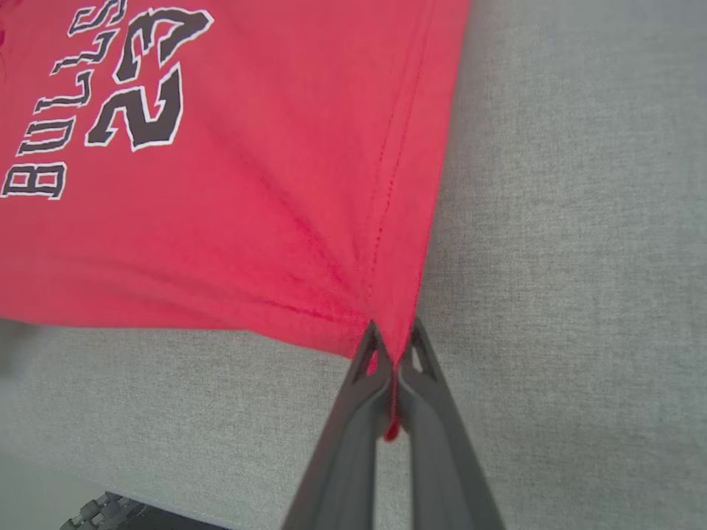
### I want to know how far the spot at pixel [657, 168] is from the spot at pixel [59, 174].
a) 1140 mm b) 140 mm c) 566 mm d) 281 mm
d) 281 mm

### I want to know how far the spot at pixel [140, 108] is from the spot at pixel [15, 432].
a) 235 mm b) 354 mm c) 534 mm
a) 235 mm

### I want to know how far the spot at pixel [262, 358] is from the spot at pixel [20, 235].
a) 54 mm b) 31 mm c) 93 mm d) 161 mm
d) 161 mm

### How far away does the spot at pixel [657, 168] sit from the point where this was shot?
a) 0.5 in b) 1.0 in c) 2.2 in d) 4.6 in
d) 4.6 in

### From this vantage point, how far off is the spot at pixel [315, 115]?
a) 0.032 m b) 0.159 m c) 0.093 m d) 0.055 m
b) 0.159 m

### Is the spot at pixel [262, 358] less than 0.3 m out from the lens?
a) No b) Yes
b) Yes

